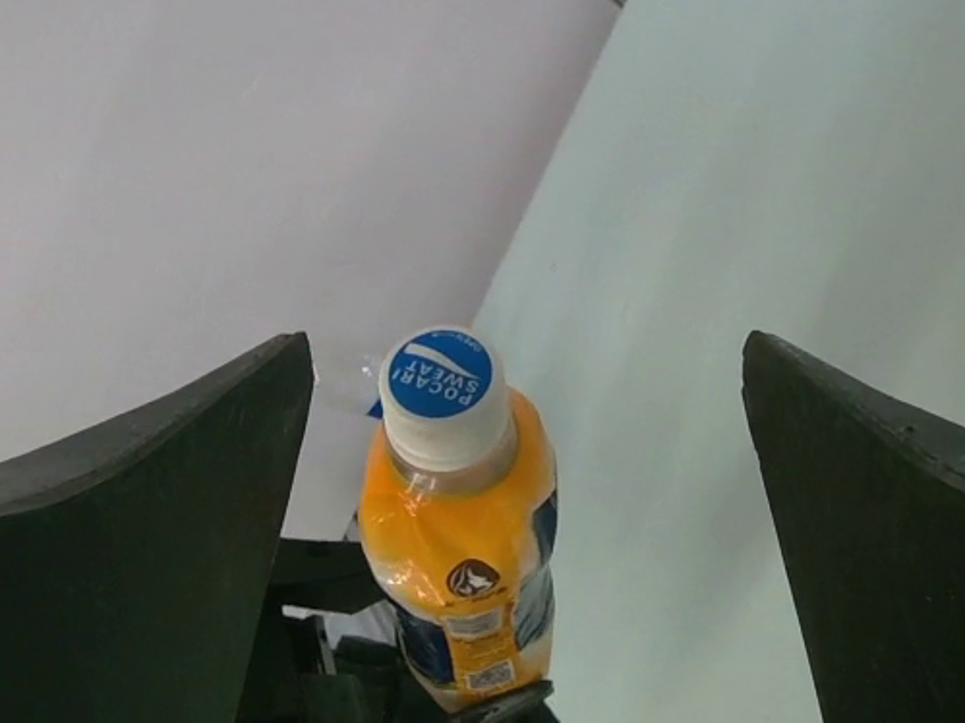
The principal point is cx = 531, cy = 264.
what's the x/y/z offset of the bottle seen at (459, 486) from the fingertips in cm? camera axes: x right, y down, z forward Answer: (-1.7, 4.1, 4.7)
